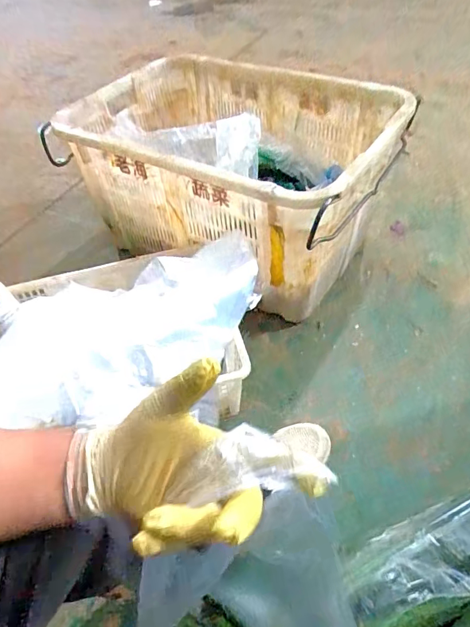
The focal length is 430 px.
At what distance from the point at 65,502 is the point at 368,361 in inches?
27.77

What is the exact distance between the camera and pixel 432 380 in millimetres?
860

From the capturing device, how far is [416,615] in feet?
1.704

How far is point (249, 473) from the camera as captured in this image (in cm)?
29.9

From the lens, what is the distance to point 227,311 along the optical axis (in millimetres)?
715

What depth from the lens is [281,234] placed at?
78.8 cm

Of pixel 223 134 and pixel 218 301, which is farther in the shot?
pixel 223 134

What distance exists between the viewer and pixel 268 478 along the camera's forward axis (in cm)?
29.8

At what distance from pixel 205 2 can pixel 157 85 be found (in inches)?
60.09

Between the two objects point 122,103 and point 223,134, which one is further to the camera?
point 122,103

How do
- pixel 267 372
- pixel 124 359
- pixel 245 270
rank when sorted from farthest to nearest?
1. pixel 267 372
2. pixel 245 270
3. pixel 124 359

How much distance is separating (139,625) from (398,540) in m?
0.341

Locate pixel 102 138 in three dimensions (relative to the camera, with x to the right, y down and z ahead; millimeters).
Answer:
(-263, -347, 859)

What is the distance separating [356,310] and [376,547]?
0.538 m

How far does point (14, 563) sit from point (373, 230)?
1.091 m

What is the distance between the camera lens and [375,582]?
0.507m

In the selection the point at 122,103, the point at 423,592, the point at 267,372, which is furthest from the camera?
the point at 122,103

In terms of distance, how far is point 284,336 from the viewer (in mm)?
973

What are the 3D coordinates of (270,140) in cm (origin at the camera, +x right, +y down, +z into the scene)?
(10.0, -48.4, 120.8)

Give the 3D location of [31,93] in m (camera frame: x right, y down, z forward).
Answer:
(-0.930, -1.006, 1.983)

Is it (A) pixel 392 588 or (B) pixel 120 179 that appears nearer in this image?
(A) pixel 392 588

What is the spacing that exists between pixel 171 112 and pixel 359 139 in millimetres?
576

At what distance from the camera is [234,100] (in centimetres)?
121.2
